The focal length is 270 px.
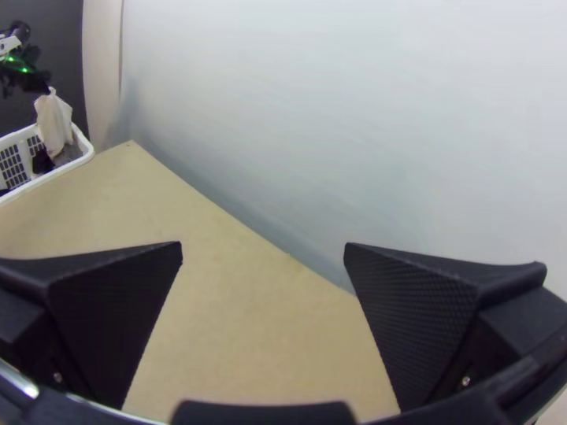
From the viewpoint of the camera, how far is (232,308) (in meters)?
0.439

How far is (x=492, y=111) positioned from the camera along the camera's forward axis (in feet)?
1.060

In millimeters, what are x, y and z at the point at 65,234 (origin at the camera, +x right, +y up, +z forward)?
(-444, -61, 424)

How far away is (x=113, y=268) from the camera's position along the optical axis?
0.200ft

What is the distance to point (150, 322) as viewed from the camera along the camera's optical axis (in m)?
0.080

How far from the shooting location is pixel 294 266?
1.766 ft

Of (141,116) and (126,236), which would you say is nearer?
(126,236)

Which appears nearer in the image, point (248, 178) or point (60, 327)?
point (60, 327)

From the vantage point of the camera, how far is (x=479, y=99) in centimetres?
32.9

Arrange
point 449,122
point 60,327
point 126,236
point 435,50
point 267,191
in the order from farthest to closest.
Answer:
point 267,191
point 126,236
point 449,122
point 435,50
point 60,327

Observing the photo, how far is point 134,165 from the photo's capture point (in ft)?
2.058

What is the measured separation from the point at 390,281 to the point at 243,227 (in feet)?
1.694

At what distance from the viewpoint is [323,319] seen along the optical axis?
0.463 m

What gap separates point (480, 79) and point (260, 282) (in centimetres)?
52.7

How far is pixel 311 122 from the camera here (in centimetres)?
52.6

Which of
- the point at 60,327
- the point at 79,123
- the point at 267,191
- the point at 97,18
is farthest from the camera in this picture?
the point at 79,123

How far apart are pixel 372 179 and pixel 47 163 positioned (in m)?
0.962

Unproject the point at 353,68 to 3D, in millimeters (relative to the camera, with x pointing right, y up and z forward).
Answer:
(131, 254, 423)

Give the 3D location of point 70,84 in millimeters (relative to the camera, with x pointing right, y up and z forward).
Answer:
(-1220, 698, 1057)

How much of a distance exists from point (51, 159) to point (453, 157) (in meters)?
1.082

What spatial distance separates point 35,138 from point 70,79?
2.243 feet

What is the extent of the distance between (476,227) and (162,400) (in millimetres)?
607
